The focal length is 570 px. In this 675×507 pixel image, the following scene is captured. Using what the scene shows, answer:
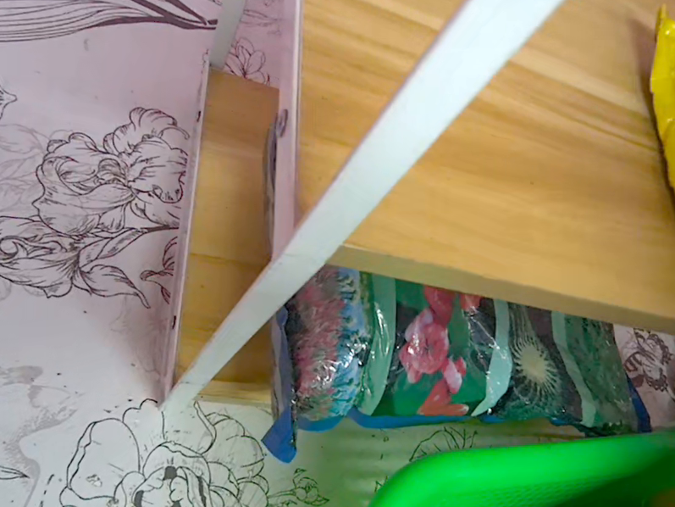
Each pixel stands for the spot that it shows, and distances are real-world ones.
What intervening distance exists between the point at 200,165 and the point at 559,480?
0.836ft

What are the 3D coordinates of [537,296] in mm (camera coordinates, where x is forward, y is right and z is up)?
(173, 61, -13)

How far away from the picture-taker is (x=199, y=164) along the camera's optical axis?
0.336 metres

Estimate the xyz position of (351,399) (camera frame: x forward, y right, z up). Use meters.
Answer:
(0.260, 0.006, -0.063)

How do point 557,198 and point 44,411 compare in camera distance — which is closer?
point 557,198

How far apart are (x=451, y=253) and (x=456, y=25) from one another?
0.272ft

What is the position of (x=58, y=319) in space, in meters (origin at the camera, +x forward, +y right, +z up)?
(0.307, -0.149, -0.034)

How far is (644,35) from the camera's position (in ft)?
0.826

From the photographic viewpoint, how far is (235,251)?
324 mm

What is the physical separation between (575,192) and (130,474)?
246mm

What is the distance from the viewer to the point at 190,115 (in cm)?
39.0

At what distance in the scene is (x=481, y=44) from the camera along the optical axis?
0.085m

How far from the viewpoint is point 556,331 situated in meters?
0.340

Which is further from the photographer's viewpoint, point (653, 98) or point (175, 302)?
point (175, 302)

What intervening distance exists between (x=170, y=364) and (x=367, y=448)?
0.435 feet

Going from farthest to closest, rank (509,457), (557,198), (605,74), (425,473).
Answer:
(509,457) → (425,473) → (605,74) → (557,198)

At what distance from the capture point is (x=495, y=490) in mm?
277

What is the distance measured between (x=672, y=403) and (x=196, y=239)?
41.4 centimetres

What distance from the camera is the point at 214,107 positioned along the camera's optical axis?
356 mm

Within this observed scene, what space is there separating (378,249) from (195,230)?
195mm

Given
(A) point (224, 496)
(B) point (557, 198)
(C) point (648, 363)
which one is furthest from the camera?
(C) point (648, 363)

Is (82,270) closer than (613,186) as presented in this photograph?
No

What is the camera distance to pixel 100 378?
0.304 metres
